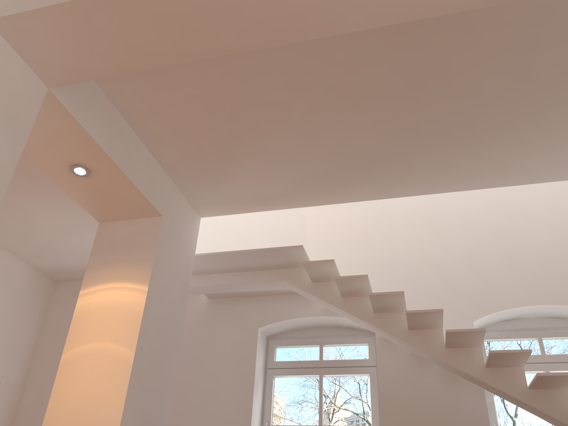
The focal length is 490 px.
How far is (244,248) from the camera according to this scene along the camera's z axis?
20.2 feet

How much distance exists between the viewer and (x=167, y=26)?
2584 mm

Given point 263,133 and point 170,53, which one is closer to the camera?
point 170,53

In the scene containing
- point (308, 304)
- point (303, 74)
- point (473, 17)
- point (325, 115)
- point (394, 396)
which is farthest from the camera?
point (308, 304)

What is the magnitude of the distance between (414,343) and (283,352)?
3493 mm

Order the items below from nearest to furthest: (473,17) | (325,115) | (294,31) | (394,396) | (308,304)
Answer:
(294,31)
(473,17)
(325,115)
(394,396)
(308,304)

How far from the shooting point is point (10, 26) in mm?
2633

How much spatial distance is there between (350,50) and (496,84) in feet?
3.42

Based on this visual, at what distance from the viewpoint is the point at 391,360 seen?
16.4ft

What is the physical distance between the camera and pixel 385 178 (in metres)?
4.31

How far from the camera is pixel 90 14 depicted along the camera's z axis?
2540mm

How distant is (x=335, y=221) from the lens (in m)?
6.04

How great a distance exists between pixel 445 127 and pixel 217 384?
11.7 feet

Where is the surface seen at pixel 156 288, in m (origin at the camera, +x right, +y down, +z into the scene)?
(-1.05, 0.62, 4.04)

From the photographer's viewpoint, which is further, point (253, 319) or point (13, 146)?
point (253, 319)

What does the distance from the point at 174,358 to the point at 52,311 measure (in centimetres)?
305

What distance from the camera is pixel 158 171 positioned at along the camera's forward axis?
427 cm

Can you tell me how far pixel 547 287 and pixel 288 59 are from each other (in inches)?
143

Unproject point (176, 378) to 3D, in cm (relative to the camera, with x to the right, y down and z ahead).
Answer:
(-120, 185, 550)

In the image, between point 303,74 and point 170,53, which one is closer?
point 170,53

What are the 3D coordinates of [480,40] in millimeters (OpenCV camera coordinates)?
(1217, -1066, 3046)

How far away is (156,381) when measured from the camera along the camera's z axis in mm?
3889

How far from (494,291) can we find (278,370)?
8.18ft
